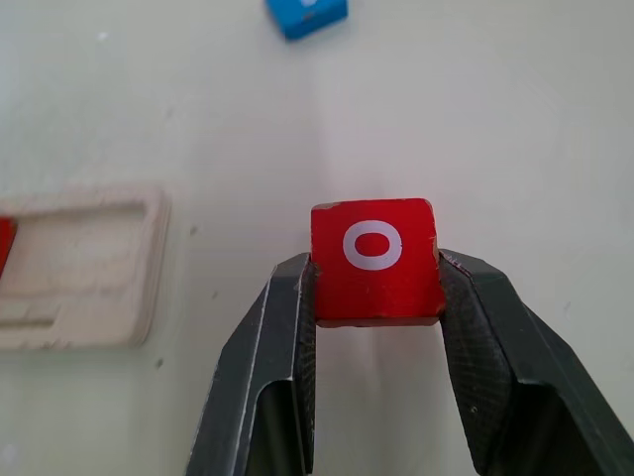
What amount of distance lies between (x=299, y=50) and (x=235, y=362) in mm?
132

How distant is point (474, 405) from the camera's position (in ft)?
0.233

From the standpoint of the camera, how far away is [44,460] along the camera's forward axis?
109 millimetres

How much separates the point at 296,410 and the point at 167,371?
65 mm

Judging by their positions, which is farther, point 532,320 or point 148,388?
point 148,388

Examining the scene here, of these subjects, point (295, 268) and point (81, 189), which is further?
point (81, 189)

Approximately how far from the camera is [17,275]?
0.130 meters

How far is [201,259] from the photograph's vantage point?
126 millimetres

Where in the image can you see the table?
(515, 119)

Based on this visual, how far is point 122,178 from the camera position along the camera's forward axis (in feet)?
0.464

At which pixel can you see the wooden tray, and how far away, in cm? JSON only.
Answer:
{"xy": [85, 268], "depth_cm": 12.8}

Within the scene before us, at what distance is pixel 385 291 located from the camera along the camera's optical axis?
9.5 centimetres

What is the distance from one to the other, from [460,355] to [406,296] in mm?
19

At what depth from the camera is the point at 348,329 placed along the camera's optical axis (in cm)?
10.5

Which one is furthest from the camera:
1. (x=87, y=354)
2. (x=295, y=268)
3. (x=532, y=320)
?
(x=87, y=354)

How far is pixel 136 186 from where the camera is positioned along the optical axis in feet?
0.457

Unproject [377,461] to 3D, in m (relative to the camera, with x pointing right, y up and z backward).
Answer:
(0.015, -0.050, -0.087)

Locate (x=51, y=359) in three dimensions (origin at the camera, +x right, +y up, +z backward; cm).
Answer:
(-8.0, -3.7, -11.9)

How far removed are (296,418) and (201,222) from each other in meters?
0.083
